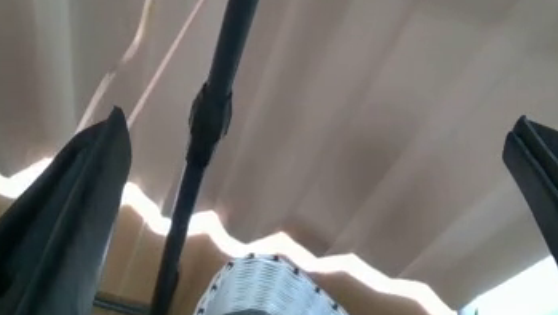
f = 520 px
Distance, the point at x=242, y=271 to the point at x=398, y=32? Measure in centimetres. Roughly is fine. Roughly 41 cm in a straight line.
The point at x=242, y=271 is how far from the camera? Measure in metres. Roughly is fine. Approximately 0.73 m.
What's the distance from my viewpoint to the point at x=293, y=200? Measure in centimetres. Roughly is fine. I'd say 110 cm.
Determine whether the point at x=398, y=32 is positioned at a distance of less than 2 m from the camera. Yep
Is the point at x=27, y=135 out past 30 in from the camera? Yep
